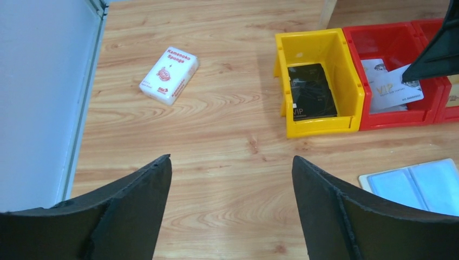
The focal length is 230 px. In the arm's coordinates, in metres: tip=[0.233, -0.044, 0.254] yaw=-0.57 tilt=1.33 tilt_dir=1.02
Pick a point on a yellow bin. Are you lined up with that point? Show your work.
Yellow bin: at (313, 47)
Spot straight below the gripper: (243, 208)
Gap right in the image ~ 0.133 m
Gap up in the image ~ 0.280 m
Image right, in the arm's axes = (cos(yaw), sin(yaw)) = (cos(-0.57), sin(-0.57)) = (0.842, -0.540)
Image up, in the arm's axes = (-sin(yaw), cos(yaw)) = (0.540, 0.842)
Move = gap right * image right + gap up * image up = 0.133 * (0.842, -0.540) + 0.280 * (0.540, 0.842) = (0.263, 0.164) m
Goal = tip + move = (0.233, -0.044) + (0.263, 0.164) = (0.496, 0.120) m
Length of the move = sqrt(0.263**2 + 0.164**2) = 0.310 m
Lined up (within 0.02 m)? 0.310 >= 0.02, so no
